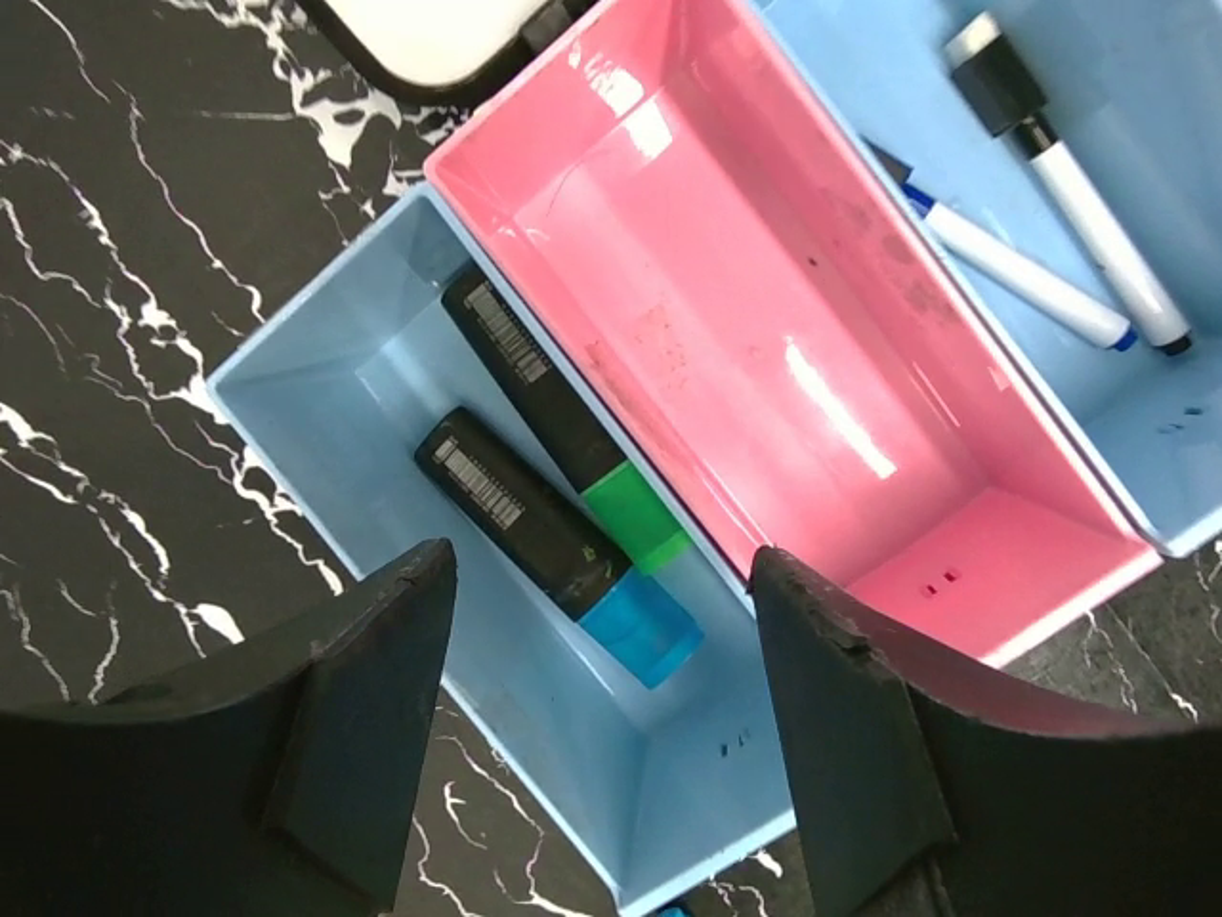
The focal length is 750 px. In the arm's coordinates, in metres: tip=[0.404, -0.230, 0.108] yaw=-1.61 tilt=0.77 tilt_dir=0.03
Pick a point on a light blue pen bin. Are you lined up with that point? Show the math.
Light blue pen bin: pixel (663, 784)
Going straight down, the gripper lands at: (624, 505)
Gap right in the picture ≈ 0.013 m
Gap up in the picture ≈ -0.081 m
Picture right, in the arm's axes = (cos(yaw), sin(yaw)) = (cos(-1.61), sin(-1.61)) = (-0.039, -0.999)
Picture up, in the arm's axes = (-sin(yaw), cos(yaw)) = (0.999, -0.039)
Move = gap right × picture right + gap up × picture up = 0.013 × (-0.039, -0.999) + (-0.081) × (0.999, -0.039) = (-0.081, -0.010) m
Target = tip + move = (0.404, -0.230) + (-0.081, -0.010) = (0.323, -0.240) m
Distance to move = √((-0.081)² + (-0.010)²) = 0.082 m
Lined up (within 0.02 m)? 0.082 ≥ 0.02, so no
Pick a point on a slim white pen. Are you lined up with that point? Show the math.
Slim white pen: pixel (990, 75)
Going straight down, the gripper lands at: (624, 505)
Gap right in the picture ≈ 0.100 m
Gap up in the picture ≈ 0.122 m
Picture right, in the arm's axes = (cos(yaw), sin(yaw)) = (cos(-1.61), sin(-1.61)) = (-0.039, -0.999)
Picture up, in the arm's axes = (-sin(yaw), cos(yaw)) = (0.999, -0.039)
Move = gap right × picture right + gap up × picture up = 0.100 × (-0.039, -0.999) + 0.122 × (0.999, -0.039) = (0.118, -0.105) m
Target = tip + move = (0.404, -0.230) + (0.118, -0.105) = (0.522, -0.335) m
Distance to move = √(0.118² + (-0.105)²) = 0.158 m
Lined up (within 0.02 m)? 0.158 ≥ 0.02, so no
